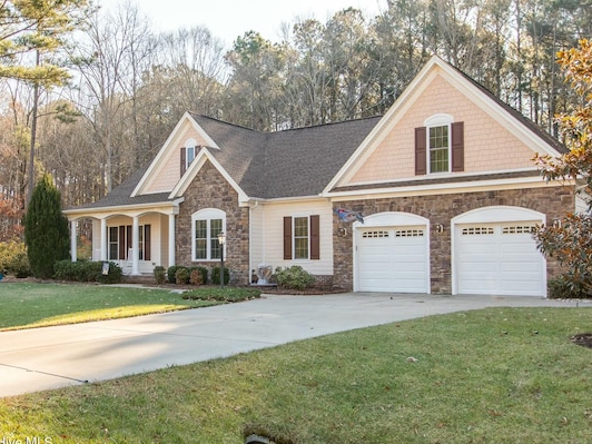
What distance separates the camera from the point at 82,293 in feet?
56.8

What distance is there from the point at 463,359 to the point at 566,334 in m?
2.33

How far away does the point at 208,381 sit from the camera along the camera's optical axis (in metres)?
6.10

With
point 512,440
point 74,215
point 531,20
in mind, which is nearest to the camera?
point 512,440

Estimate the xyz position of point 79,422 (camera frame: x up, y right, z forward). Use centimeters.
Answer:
(-166, -180, 478)

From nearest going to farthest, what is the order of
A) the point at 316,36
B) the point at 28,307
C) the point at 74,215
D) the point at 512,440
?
the point at 512,440 < the point at 28,307 < the point at 74,215 < the point at 316,36

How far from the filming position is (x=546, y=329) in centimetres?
878

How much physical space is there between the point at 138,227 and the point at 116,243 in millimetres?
2065

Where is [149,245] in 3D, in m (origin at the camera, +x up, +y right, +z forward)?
(-0.97, -6.08, 23.91)

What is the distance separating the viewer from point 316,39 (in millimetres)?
37199

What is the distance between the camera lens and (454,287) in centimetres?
1612

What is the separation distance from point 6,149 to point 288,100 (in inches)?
726

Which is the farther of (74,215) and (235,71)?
(235,71)

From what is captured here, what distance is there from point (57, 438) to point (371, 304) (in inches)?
397

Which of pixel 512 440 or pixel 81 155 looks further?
pixel 81 155

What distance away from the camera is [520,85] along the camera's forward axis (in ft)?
106

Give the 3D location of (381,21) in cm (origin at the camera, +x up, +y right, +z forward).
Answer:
(1246, 530, 3563)

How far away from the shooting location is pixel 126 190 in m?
26.1

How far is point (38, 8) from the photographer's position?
86.4 ft

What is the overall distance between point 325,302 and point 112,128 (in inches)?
1122

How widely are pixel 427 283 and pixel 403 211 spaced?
87.7 inches

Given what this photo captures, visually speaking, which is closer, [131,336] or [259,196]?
[131,336]

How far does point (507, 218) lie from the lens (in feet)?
50.1
